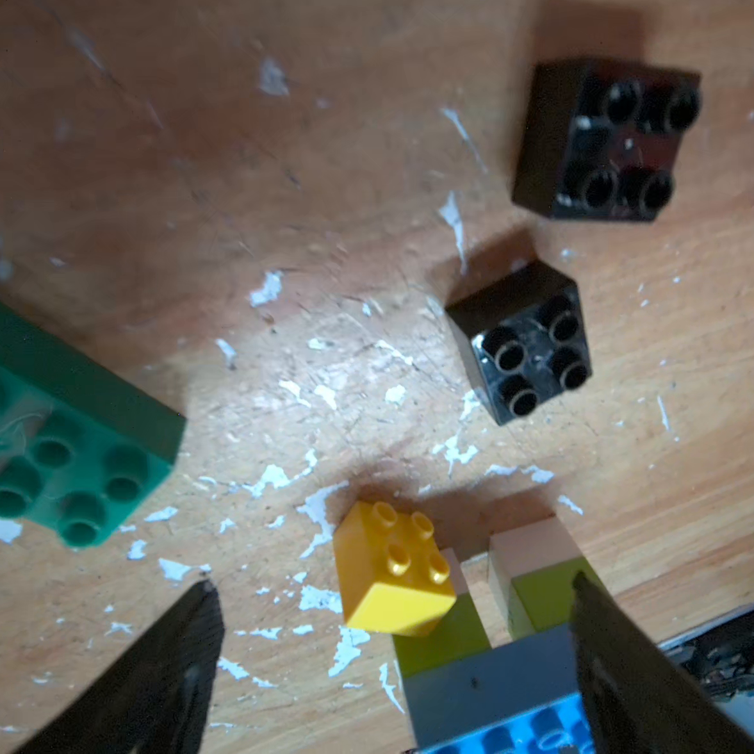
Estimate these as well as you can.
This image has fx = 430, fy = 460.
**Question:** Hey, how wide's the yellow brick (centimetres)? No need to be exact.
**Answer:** 4 centimeters

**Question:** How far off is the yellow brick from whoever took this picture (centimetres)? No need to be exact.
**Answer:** 13 centimeters

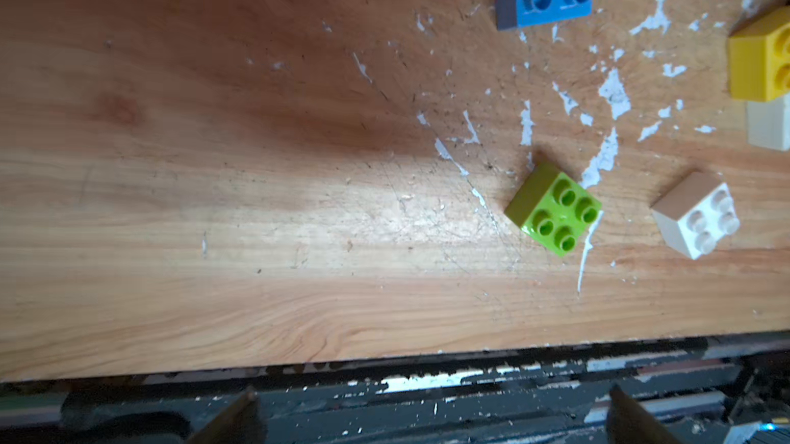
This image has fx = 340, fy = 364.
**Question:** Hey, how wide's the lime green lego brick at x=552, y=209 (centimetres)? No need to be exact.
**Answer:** 4 centimeters

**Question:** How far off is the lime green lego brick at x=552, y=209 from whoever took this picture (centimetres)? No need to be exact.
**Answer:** 16 centimeters

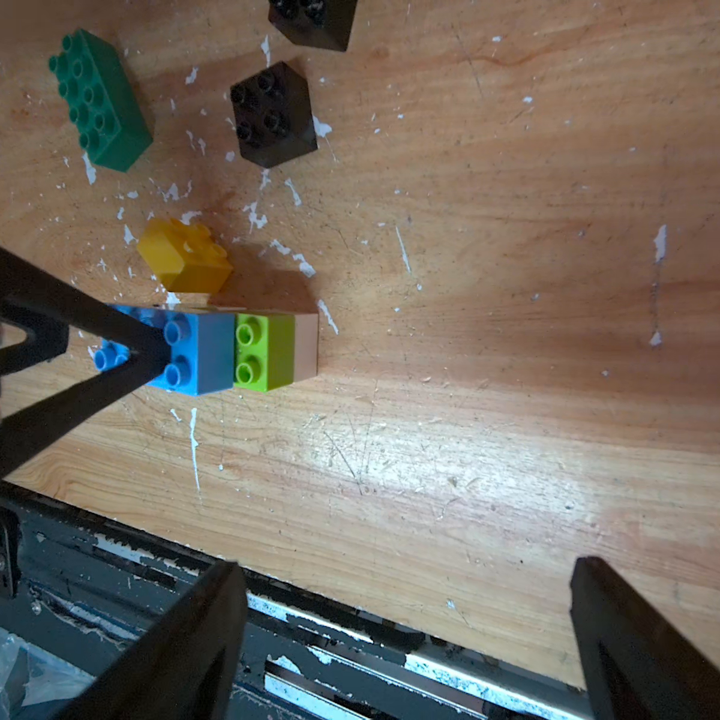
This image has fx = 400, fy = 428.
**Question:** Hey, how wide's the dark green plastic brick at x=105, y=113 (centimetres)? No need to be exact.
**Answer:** 4 centimeters

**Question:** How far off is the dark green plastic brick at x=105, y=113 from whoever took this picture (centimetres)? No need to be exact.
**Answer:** 22 centimeters

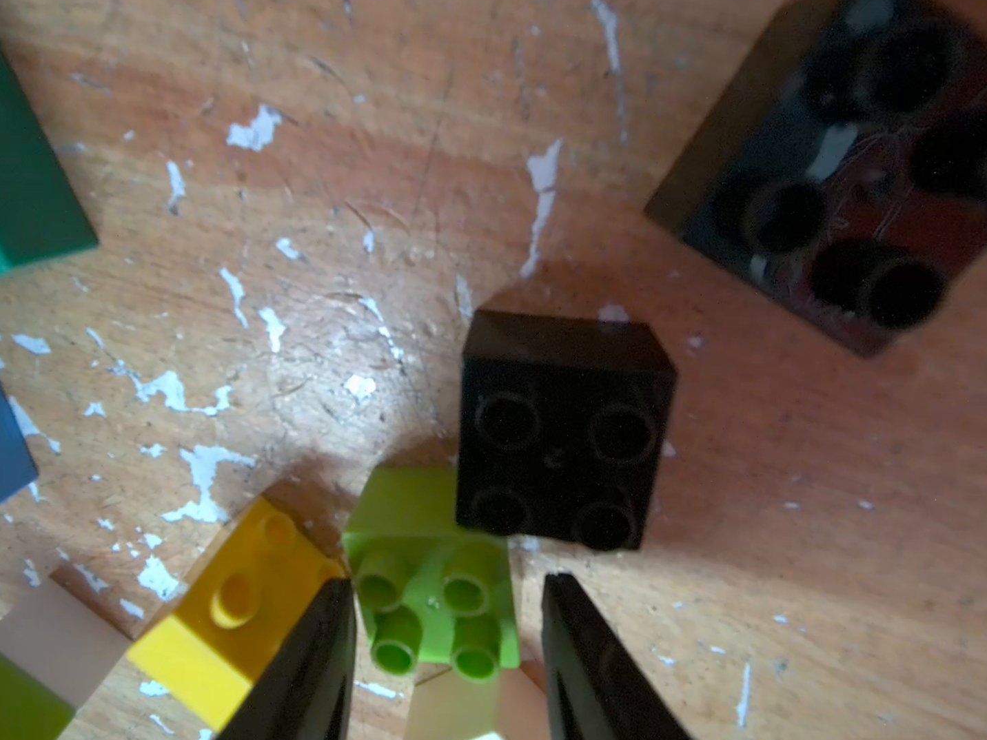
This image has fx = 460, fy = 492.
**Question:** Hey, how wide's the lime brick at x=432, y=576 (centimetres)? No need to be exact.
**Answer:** 3 centimeters

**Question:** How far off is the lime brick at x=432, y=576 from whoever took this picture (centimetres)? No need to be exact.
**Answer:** 9 centimeters

